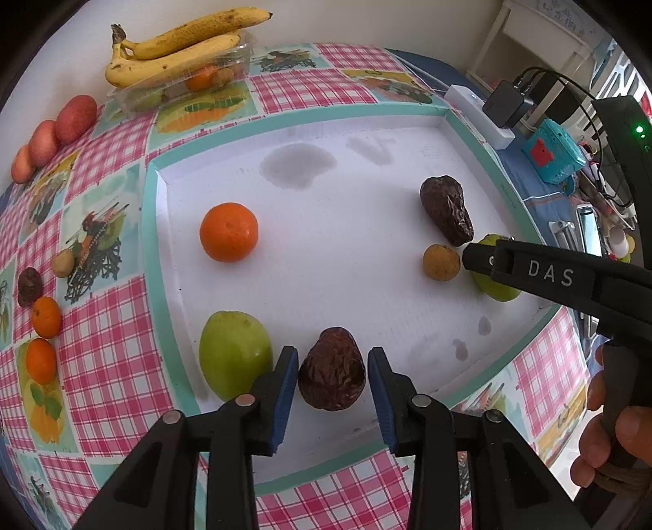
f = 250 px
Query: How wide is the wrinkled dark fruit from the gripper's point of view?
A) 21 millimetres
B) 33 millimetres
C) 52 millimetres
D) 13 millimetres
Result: B
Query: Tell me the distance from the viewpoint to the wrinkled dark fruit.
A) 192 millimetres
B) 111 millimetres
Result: B
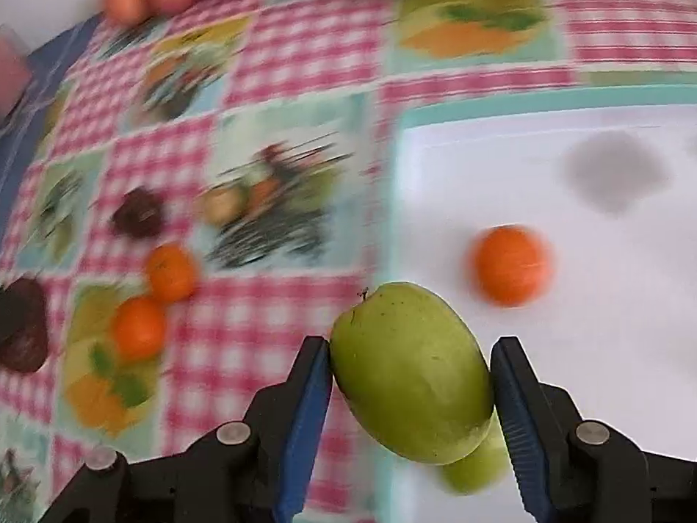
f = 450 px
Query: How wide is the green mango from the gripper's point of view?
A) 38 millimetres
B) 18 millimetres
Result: A
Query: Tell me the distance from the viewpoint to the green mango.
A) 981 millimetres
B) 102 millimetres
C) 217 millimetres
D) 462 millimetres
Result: B
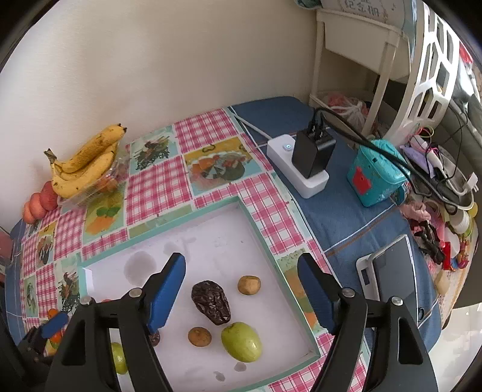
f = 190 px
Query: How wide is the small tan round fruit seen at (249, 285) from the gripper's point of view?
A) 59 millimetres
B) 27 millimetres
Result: B
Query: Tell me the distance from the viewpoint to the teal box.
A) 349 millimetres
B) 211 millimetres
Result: B
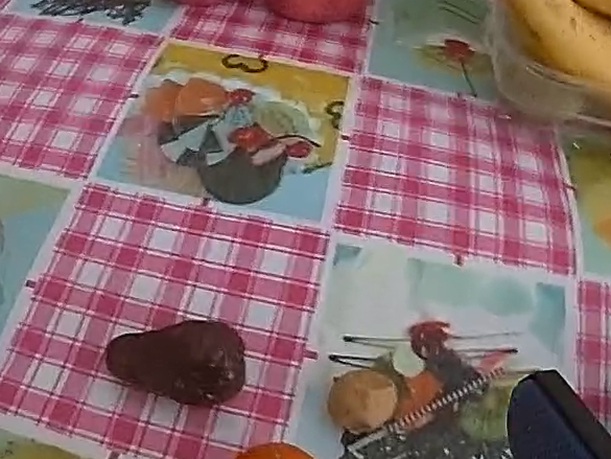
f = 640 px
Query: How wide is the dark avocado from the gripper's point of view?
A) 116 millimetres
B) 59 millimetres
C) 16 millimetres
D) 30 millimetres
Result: D
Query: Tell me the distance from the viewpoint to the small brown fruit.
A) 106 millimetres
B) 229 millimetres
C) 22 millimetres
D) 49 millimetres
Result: B
